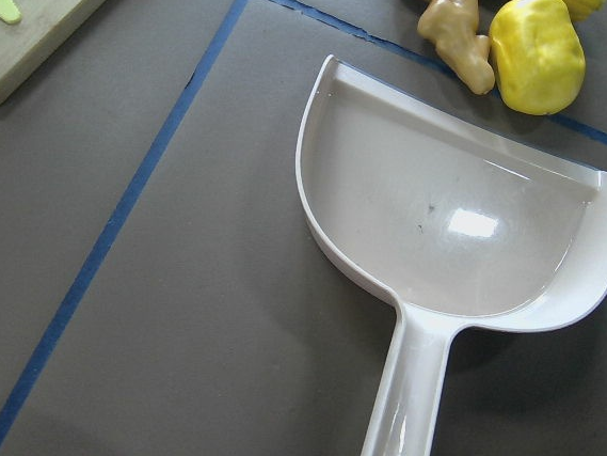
Seen from the camera, point x=436, y=445 lies at a depth of 30.8 cm.
The straight-line distance between point x=322, y=266 and point x=48, y=193 is 18.8 cm.
Of point x=278, y=64 and point x=387, y=325, nearest the camera position is point x=387, y=325.
Measured in 3D, the distance from point x=8, y=11 to point x=387, y=325 is 34.1 cm.
distance from point x=436, y=445 to point x=278, y=64 is roughly 28.8 cm
The scene depth at point x=48, y=193 is 32.9 cm.
The camera is separated from point x=8, y=11 by 34.9 cm.
